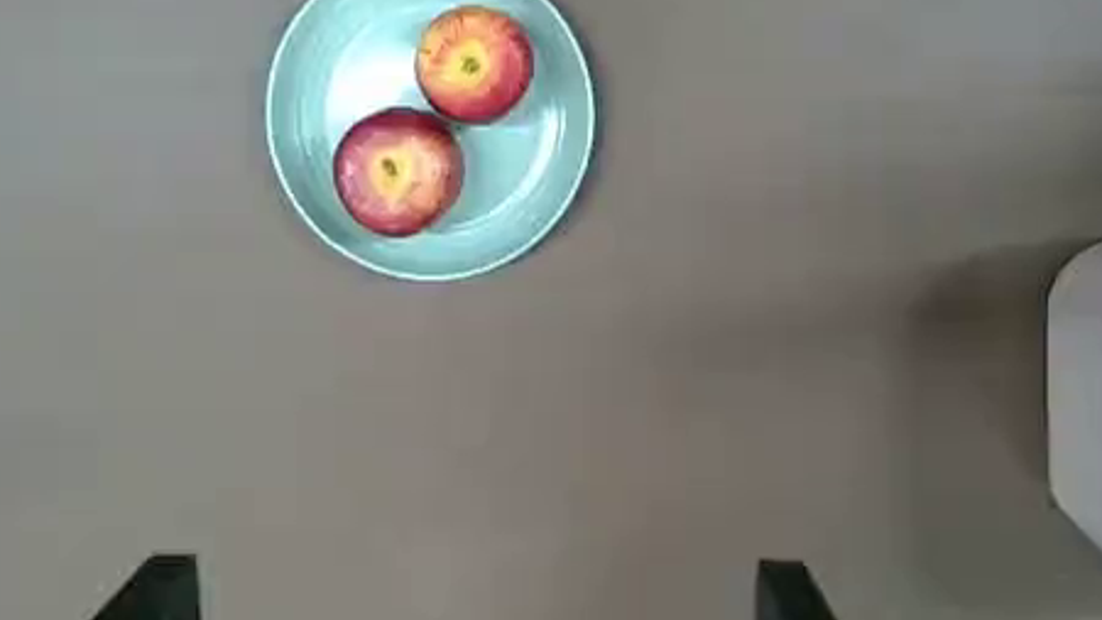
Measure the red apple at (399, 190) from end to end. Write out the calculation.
Actual span ≈ 7.3 cm
Opposite edges: (399, 109), (399, 236)
Span in the image = 236 − 109 = 127 px
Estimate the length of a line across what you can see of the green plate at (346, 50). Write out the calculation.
Actual span ≈ 20.0 cm
Opposite edges: (284, 187), (577, 41)
Span in the image = √((577 − 284)² + (187 − 41)²) = 327 px
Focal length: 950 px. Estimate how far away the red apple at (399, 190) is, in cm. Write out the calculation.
Depth = focal length × actual span ÷ span in the image = 950 × 7.3 ÷ 127 = 54.6 cm
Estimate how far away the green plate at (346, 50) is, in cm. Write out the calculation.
Depth = focal length × actual span ÷ span in the image = 950 × 20.0 ÷ 327 = 58.1 cm
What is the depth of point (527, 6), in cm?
57.4
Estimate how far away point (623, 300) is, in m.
0.619
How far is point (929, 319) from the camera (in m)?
0.619
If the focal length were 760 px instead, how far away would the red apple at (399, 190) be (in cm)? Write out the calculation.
Depth = focal length × actual span ÷ span in the image = 760 × 7.3 ÷ 127 = 43.7 cm
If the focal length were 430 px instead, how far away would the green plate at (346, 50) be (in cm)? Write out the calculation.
Depth = focal length × actual span ÷ span in the image = 430 × 20.0 ÷ 327 = 26.3 cm
